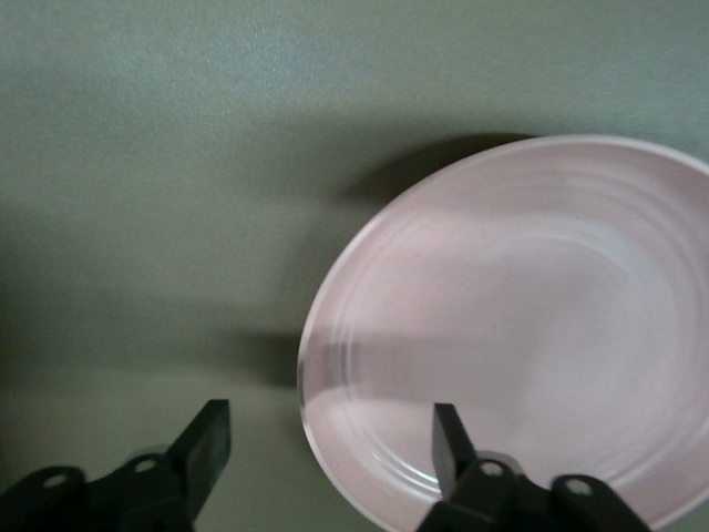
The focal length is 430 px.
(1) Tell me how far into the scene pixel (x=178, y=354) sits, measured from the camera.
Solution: 19.7 centimeters
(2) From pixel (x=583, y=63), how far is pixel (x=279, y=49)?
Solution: 11.1 centimeters
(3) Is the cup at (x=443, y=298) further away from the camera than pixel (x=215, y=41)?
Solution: This photo doesn't show any cup.
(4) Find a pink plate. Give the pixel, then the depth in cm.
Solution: (x=521, y=323), 18.9 centimeters
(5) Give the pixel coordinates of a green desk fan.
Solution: The camera can't see the green desk fan from here.
